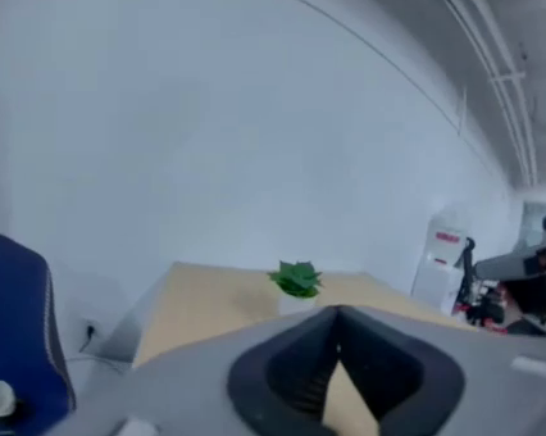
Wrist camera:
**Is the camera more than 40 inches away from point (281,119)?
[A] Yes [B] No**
B

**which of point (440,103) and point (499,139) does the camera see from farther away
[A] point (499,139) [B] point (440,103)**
A

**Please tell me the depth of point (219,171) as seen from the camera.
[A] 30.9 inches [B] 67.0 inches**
A

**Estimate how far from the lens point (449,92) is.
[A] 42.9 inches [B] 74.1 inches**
A

